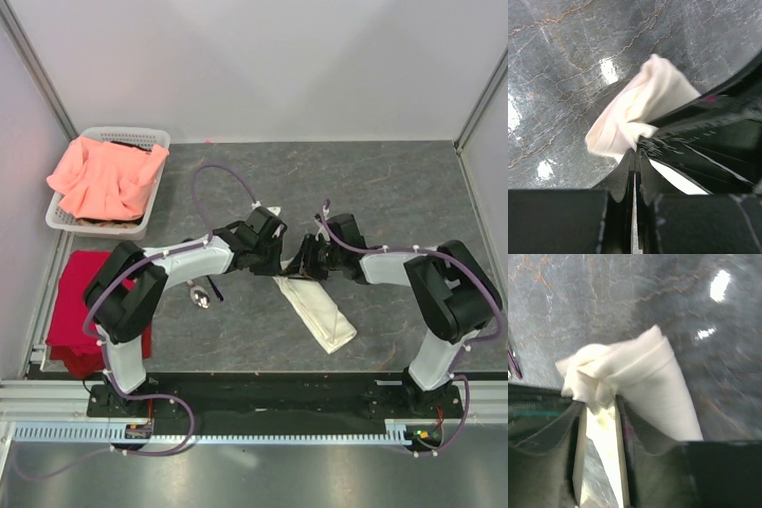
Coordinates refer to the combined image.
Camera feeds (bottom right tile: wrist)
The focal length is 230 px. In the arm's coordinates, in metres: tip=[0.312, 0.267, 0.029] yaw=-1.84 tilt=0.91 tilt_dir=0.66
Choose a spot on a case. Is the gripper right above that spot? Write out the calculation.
Case: pixel (663, 392)
Going straight down, the gripper lands at: (600, 400)
Gap right in the image ~ 0.039 m
Gap up in the image ~ 0.016 m
Image right, in the arm's axes = (cos(yaw), sin(yaw)) = (cos(-1.84), sin(-1.84)) = (-0.266, -0.964)
Image up, in the arm's axes = (-sin(yaw), cos(yaw)) = (0.964, -0.266)
Move = gap right * image right + gap up * image up = 0.039 * (-0.266, -0.964) + 0.016 * (0.964, -0.266) = (0.005, -0.042) m
Goal = tip + move = (0.312, 0.267) + (0.005, -0.042) = (0.317, 0.225) m
Length of the move = sqrt(0.005**2 + (-0.042)**2) = 0.042 m
Lined up (within 0.02 m)? 0.042 >= 0.02, so no
